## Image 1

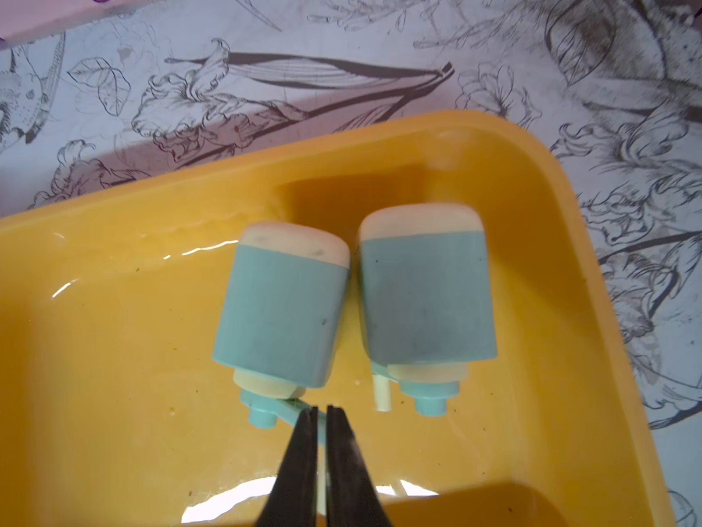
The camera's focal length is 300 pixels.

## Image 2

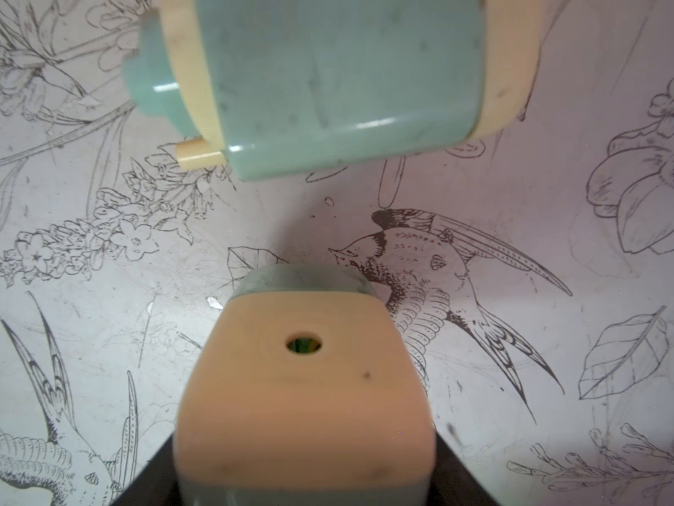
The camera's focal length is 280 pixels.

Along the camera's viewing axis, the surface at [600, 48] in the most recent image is fourteen centimetres out.
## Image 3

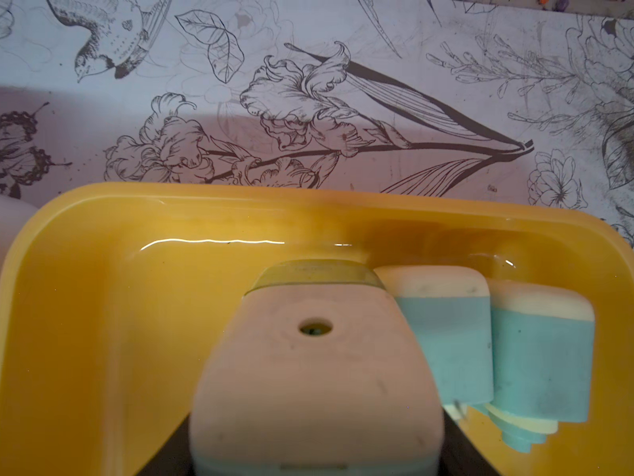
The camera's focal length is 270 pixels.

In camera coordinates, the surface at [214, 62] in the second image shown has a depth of five centimetres.
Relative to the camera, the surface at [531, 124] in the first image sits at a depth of twenty-two centimetres.
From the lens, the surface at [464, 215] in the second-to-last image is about fifteen centimetres away.
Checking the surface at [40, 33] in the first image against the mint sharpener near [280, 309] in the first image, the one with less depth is the mint sharpener near [280, 309] in the first image.
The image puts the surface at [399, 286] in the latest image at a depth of fourteen centimetres.
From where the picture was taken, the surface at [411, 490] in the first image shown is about nineteen centimetres away.
